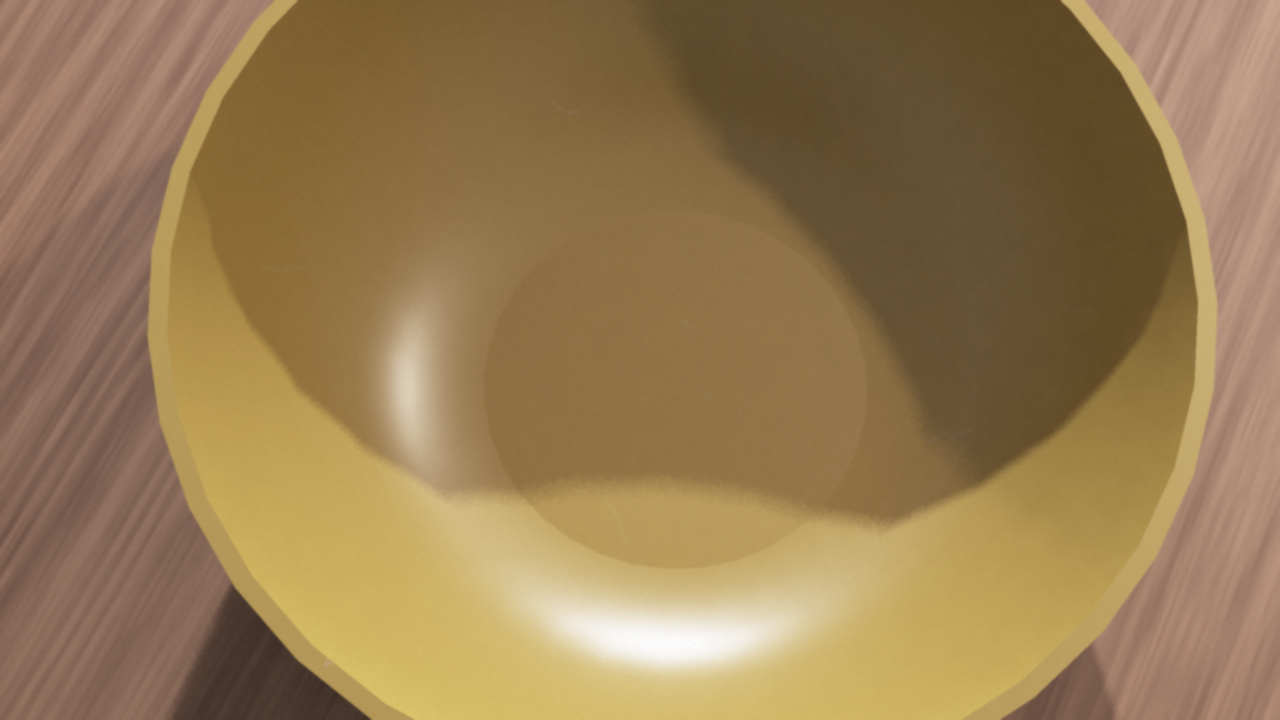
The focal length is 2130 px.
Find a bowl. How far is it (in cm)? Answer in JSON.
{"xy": [682, 350], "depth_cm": 38.1}
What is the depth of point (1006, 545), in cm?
35.1
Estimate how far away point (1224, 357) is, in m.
0.386
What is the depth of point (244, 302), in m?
0.354
